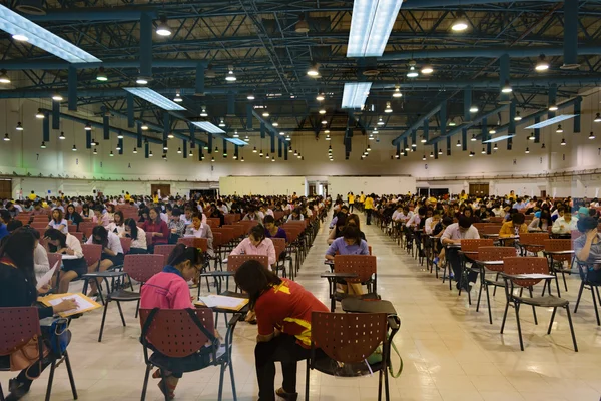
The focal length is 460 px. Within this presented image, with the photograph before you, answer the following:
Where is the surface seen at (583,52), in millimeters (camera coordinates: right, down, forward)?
(7637, -3987, 12344)

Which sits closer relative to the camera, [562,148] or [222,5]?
[222,5]

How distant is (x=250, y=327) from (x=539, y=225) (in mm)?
8918

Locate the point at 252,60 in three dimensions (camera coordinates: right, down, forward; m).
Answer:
(-1.94, -5.71, 18.69)

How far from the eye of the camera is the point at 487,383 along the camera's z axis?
396 cm

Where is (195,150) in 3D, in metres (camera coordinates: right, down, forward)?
(-9.47, -4.49, 41.38)

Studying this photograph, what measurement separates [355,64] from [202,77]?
22.3 feet

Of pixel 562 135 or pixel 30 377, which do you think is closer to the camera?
pixel 30 377

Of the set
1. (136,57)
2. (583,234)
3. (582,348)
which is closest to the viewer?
(582,348)

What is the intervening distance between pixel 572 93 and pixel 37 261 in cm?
2848

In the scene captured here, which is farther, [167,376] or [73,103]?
[73,103]

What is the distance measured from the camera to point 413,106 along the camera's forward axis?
29312mm

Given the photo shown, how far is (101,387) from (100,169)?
33.0 m

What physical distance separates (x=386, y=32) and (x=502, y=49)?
6.79 metres

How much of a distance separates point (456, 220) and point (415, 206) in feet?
26.1

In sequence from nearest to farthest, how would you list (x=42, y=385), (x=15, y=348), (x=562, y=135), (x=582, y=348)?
(x=15, y=348) < (x=42, y=385) < (x=582, y=348) < (x=562, y=135)

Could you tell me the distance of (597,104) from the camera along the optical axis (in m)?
24.0

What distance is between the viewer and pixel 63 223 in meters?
9.23

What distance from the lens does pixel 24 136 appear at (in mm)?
25031

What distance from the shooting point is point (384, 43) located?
8.70m

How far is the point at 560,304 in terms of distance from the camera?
467 centimetres

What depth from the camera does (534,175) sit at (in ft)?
109

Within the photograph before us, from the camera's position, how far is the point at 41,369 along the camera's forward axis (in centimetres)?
332
